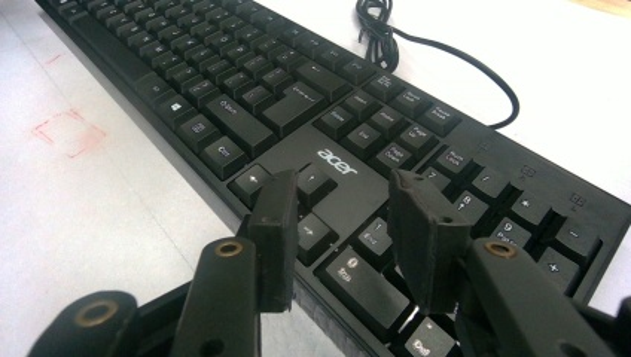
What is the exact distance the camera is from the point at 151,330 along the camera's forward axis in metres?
0.062

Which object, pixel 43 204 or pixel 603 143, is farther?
pixel 603 143

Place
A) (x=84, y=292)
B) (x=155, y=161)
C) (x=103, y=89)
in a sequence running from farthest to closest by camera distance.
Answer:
(x=103, y=89), (x=155, y=161), (x=84, y=292)

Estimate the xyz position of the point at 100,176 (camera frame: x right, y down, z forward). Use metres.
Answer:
(-0.119, -0.002, 0.179)

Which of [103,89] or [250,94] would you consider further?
[103,89]

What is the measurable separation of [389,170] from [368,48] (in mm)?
133

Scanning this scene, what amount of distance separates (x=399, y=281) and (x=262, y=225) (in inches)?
2.88

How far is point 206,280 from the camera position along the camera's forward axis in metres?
0.061

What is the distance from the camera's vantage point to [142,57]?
0.219 metres

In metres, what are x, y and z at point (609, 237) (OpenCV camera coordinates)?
(0.123, 0.024, 0.134)

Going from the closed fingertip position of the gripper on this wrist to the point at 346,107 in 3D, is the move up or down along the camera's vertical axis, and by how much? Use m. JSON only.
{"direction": "up", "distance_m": 0.048}

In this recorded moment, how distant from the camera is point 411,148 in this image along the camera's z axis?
0.527ft

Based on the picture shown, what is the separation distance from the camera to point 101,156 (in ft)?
0.615

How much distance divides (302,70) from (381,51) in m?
0.077

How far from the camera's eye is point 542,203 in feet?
0.459

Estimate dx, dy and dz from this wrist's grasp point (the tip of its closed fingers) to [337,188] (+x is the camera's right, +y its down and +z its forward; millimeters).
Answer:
(2, -4, 40)

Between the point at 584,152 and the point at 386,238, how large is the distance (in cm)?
14.8

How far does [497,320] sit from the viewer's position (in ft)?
0.182

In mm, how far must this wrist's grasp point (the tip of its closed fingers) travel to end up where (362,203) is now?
37

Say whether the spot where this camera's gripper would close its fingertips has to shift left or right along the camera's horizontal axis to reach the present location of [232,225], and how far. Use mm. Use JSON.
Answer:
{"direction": "left", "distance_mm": 48}

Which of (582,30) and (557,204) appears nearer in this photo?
(557,204)

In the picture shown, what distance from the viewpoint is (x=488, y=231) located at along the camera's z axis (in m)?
0.136

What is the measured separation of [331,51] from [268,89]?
0.051m

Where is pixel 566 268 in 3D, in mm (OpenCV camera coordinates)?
(98, 35, 124)

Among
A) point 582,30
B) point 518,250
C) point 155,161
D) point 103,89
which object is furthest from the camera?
point 582,30

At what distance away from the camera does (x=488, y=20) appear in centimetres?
28.1

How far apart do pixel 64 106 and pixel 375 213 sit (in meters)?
0.216
